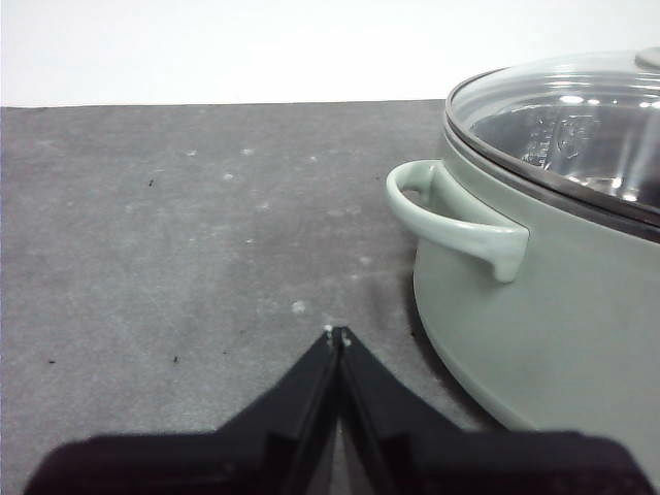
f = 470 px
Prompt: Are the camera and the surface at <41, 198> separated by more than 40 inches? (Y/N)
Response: N.

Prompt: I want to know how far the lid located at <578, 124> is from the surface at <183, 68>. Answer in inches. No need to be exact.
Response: 22 inches.

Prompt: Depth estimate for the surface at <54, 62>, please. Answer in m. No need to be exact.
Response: 0.66 metres.

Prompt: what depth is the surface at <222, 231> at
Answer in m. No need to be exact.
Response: 0.40 metres.

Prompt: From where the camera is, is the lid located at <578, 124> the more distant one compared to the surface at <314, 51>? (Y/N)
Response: N.

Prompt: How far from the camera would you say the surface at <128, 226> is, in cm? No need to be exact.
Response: 41 centimetres.

